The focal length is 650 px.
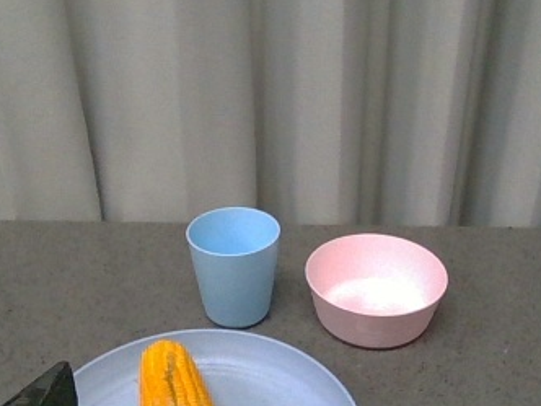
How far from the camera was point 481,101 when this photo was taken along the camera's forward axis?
2.255 feet

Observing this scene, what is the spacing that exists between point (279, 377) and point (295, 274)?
0.162 m

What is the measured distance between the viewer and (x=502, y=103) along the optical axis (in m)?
0.676

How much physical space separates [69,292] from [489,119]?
0.464m

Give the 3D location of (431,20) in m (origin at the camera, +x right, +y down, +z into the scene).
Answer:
(0.154, -0.175, 0.628)

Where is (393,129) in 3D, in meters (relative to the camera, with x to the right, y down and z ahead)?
(0.133, -0.079, 0.703)

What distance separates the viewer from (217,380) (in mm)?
489

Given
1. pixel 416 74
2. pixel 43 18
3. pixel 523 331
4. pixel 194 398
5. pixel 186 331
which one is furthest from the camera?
pixel 416 74

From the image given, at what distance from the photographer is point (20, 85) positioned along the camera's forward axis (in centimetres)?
63.8

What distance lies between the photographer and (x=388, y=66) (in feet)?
2.212

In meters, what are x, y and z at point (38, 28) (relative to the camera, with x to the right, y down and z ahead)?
(-0.216, -0.162, 0.613)

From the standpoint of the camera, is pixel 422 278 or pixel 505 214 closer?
pixel 422 278

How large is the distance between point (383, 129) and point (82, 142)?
0.321 m

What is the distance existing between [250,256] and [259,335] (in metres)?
0.061

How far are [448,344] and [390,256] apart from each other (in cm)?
10.2

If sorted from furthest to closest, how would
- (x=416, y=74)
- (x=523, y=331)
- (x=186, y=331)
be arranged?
(x=416, y=74)
(x=523, y=331)
(x=186, y=331)

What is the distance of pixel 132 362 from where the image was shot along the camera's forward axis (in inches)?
19.06

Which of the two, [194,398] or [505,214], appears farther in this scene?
[505,214]

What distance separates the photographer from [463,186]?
728 millimetres

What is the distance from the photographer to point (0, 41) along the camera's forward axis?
24.09 inches

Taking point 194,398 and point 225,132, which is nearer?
point 194,398

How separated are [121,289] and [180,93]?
19.8cm

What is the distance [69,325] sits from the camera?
0.564 meters
